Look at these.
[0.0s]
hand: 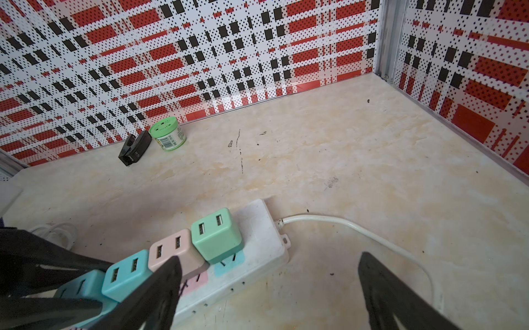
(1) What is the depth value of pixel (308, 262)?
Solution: Pixel (308, 262) sits 20.9 centimetres from the camera.
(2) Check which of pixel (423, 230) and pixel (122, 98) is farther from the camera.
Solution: Of the two, pixel (423, 230) and pixel (122, 98), the farther is pixel (122, 98).
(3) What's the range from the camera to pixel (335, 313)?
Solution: The estimated depth of pixel (335, 313) from the camera is 17.2 centimetres.
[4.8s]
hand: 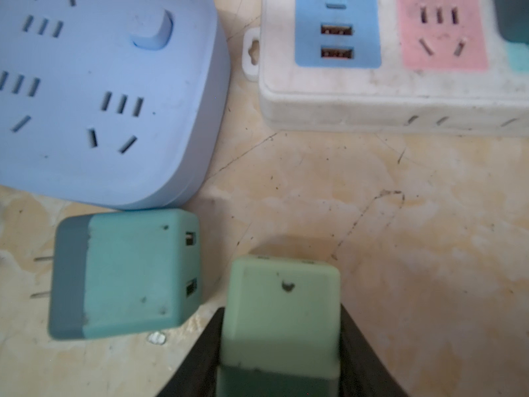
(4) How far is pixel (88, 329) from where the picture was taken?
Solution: Along the camera's viewing axis, pixel (88, 329) is 7.8 centimetres out.
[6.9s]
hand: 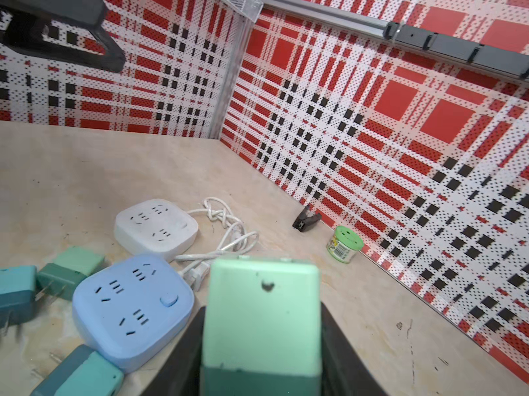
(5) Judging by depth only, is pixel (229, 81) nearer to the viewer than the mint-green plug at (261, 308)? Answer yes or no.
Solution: no
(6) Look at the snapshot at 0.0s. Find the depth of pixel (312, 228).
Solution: Pixel (312, 228) sits 23.5 centimetres from the camera.
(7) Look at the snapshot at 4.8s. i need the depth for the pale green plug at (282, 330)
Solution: The camera sees the pale green plug at (282, 330) at a depth of 7.4 centimetres.
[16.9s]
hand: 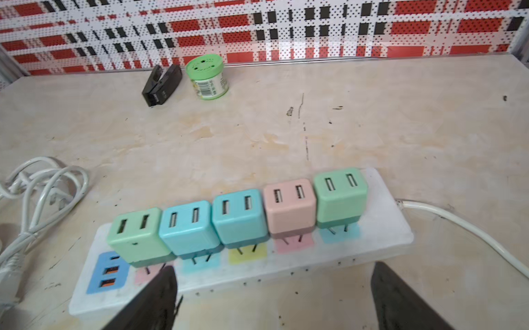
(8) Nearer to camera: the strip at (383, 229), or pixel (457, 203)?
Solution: Of the strip at (383, 229) and pixel (457, 203), the camera is closer to the strip at (383, 229).
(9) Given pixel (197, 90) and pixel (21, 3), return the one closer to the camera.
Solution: Of pixel (197, 90) and pixel (21, 3), the one in front from the camera's view is pixel (197, 90).
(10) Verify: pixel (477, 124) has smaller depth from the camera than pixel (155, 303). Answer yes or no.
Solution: no
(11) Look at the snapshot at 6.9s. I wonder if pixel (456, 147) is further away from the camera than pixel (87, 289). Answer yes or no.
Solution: yes
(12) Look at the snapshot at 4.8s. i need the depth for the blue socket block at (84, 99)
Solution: Judging by eye, the blue socket block at (84, 99) is 8.7 centimetres from the camera.
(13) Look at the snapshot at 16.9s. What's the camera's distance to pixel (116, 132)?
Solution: The distance from the camera to pixel (116, 132) is 40.5 centimetres.
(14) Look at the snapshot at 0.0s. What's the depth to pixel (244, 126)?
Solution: Seen from the camera, pixel (244, 126) lies at a depth of 45.2 centimetres.
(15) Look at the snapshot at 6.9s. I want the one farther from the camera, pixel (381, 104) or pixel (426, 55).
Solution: Between pixel (381, 104) and pixel (426, 55), the more distant from the lens is pixel (381, 104).
